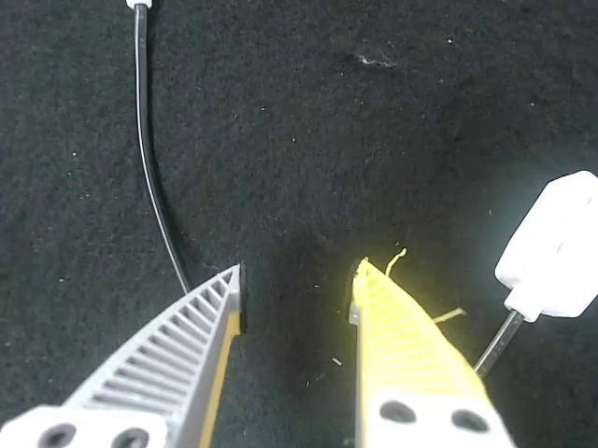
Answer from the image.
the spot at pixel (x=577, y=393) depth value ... 0.15 meters
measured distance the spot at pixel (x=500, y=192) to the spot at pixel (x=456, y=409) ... 0.12 meters
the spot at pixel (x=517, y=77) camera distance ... 0.18 meters
